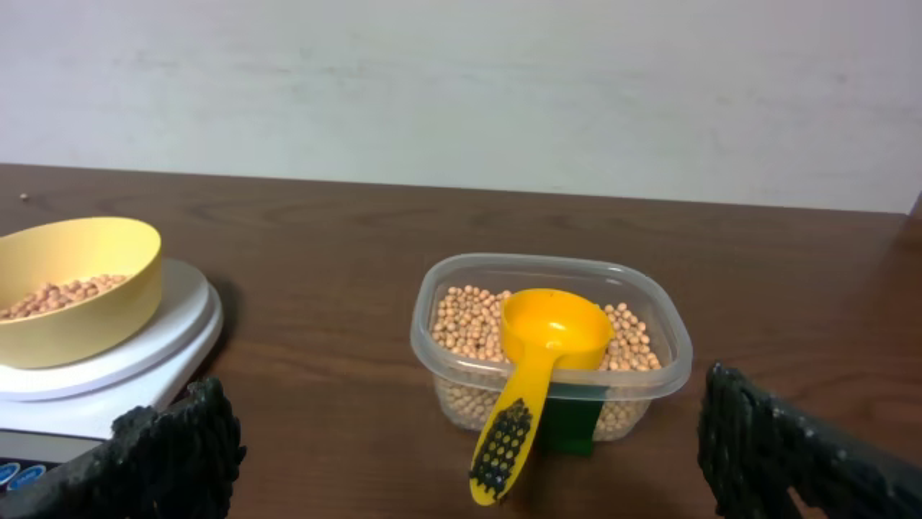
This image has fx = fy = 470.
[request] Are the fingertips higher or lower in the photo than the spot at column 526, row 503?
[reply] Higher.
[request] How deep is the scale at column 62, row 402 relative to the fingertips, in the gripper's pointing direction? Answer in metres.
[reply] 0.137 meters.
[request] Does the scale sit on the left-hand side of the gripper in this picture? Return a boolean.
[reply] True
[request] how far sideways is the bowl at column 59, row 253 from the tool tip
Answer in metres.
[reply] Left: 0.282 meters.
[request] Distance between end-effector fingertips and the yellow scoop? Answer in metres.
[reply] 0.199 meters.
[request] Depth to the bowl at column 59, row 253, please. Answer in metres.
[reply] 0.327 meters.
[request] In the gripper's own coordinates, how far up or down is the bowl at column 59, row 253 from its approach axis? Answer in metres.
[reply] Down: 0.062 meters.
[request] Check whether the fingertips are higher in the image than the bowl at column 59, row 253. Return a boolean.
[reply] False.
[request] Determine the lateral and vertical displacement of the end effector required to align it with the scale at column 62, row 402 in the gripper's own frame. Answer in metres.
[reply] Left: 0.231 meters, down: 0.119 meters.
